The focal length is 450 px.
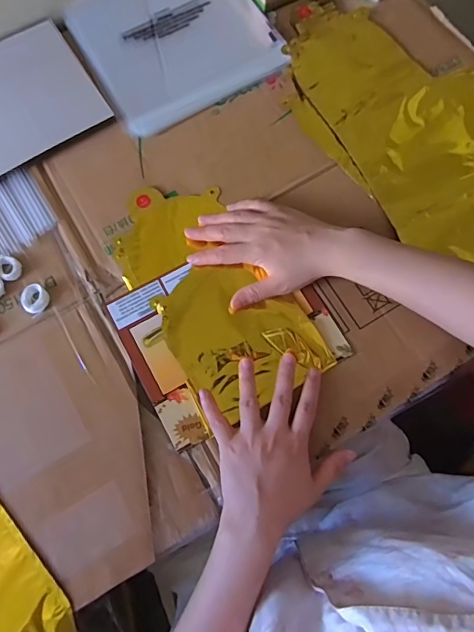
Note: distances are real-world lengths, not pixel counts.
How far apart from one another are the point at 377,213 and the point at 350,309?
0.108 meters

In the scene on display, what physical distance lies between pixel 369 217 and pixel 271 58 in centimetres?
23.2

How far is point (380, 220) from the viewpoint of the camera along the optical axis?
0.474m

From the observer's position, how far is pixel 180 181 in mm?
502

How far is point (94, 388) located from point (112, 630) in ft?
2.152

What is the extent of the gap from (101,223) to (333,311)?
26.2 cm

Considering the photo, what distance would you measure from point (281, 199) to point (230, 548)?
344 millimetres

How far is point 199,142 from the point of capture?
51.0cm

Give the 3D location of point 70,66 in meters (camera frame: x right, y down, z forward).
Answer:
(-0.195, -0.292, 0.529)

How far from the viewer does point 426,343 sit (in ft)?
1.468

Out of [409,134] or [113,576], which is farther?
[409,134]

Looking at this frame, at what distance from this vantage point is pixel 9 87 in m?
0.524

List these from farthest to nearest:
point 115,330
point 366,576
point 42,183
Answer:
point 42,183, point 115,330, point 366,576

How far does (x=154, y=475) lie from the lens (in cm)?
42.0

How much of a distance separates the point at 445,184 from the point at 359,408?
268mm

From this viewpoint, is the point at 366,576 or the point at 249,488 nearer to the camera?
the point at 366,576

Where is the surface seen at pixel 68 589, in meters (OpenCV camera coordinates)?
(-0.149, 0.241, 0.398)

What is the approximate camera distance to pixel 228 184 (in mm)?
496

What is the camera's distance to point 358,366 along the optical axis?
44.3 cm

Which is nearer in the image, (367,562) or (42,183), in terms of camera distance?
(367,562)

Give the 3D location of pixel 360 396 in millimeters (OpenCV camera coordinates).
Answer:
(120, 77, 436)

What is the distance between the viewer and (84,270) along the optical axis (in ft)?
1.537

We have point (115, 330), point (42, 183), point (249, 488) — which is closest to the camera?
point (249, 488)
